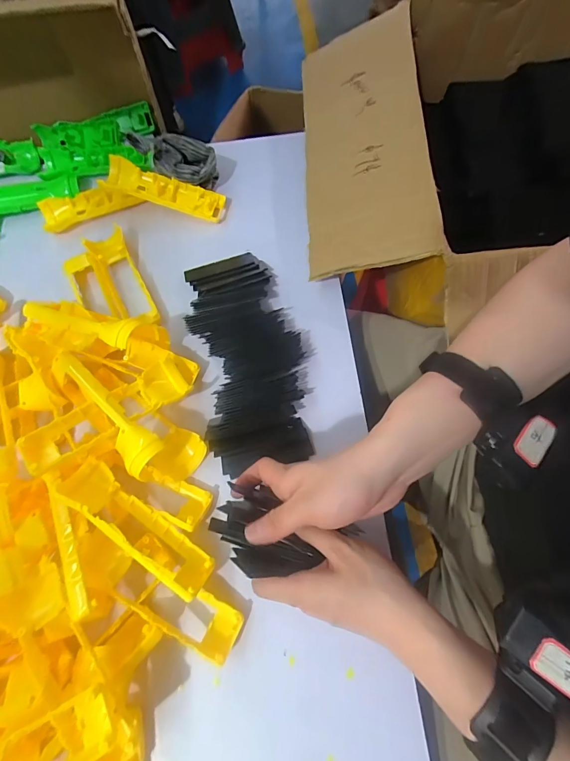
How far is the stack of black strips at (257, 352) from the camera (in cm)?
43.2
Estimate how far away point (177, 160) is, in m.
0.472
